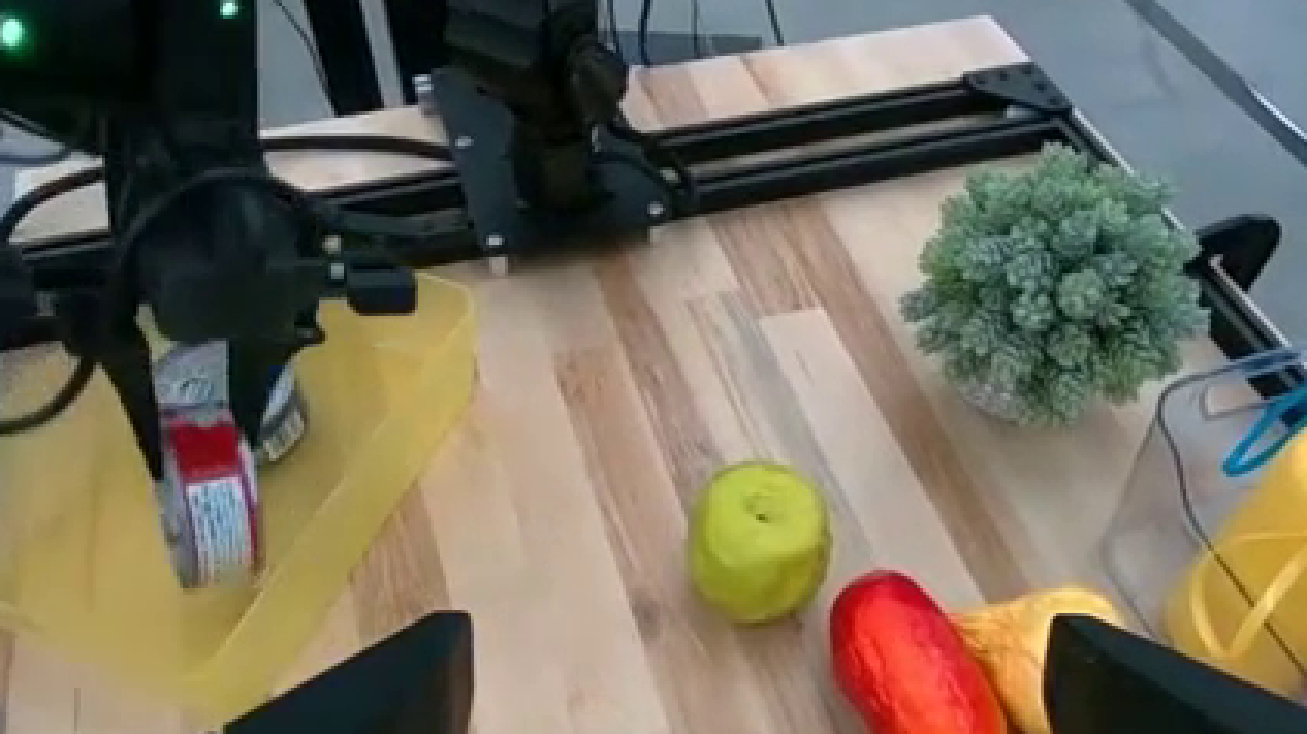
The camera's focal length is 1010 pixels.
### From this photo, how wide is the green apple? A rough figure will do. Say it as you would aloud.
Sixty-five millimetres.

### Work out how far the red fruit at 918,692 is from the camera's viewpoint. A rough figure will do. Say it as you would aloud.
Four hundred thirty-two millimetres.

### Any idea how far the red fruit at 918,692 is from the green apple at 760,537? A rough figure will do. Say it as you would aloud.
Ninety-seven millimetres.

